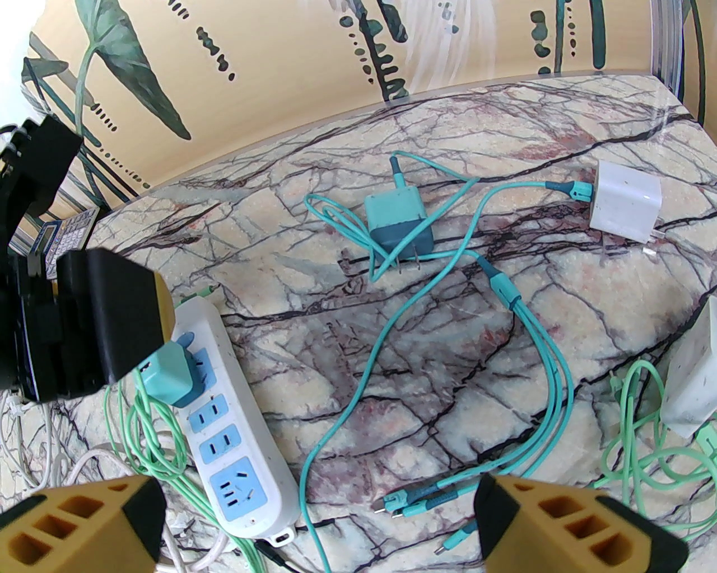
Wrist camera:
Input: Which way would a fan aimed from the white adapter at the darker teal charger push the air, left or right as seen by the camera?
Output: Left.
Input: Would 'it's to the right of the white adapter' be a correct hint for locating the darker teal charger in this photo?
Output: No.
